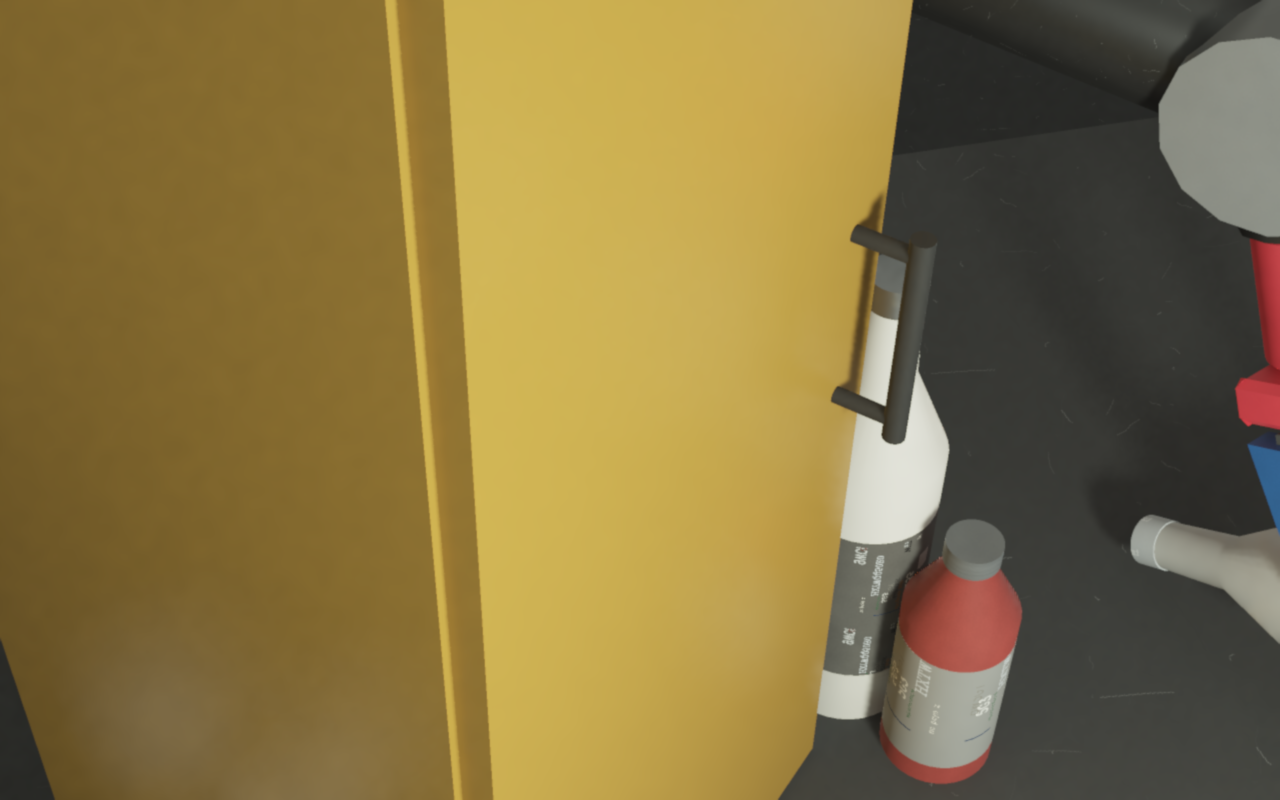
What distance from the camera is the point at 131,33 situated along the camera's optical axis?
0.53 m

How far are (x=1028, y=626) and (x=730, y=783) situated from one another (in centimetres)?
27.4

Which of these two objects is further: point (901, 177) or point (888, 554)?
point (901, 177)

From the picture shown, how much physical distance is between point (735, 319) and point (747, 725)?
301 mm

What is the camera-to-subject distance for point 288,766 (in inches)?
29.75

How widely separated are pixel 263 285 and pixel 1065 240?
3.121 ft

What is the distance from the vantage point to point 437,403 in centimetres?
55.9

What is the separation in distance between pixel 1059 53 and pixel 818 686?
0.35 meters

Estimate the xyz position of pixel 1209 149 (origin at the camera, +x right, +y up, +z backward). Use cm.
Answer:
(27.2, 12.0, -92.8)

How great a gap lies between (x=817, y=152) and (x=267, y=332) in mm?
238

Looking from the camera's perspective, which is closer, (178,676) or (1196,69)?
(178,676)

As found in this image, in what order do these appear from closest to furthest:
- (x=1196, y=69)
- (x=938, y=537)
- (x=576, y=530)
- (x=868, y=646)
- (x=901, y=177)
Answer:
(x=576, y=530), (x=1196, y=69), (x=868, y=646), (x=938, y=537), (x=901, y=177)

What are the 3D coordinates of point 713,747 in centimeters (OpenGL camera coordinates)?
(3.4, -16.3, -91.0)

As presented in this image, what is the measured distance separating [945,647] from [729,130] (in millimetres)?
435

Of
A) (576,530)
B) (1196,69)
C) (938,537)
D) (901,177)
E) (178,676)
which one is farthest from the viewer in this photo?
(901,177)

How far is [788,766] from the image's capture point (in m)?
1.05

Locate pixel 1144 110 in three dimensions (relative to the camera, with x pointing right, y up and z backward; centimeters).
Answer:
(73.5, 42.2, -283.4)

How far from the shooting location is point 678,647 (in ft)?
2.64

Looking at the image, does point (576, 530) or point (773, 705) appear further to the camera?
point (773, 705)

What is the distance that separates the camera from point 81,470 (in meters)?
0.70

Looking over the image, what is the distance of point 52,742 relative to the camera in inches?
34.54

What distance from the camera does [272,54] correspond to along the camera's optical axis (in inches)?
19.61

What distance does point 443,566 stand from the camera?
613mm
